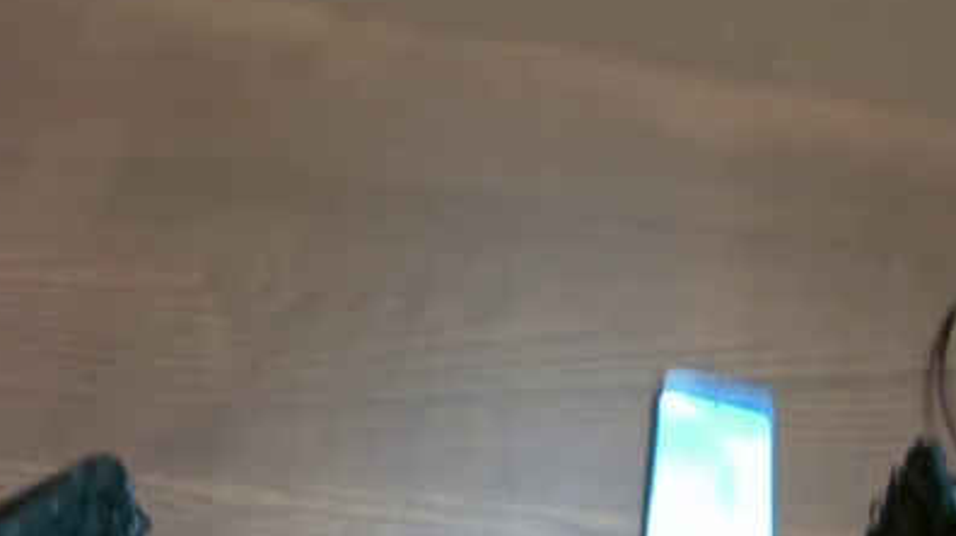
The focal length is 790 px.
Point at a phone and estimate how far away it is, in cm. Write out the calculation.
Location: (710, 493)
Endpoints: (645, 514), (773, 514)
Size in pixels = 773 - 645 = 128 px
Real size ≈ 7.7 cm
Distance from the camera = focal length * real size / size in pixels = 790 * 7.7 / 128 = 47.5 cm
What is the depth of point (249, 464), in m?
0.42
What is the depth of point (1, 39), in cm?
54.6
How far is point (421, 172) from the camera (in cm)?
55.1
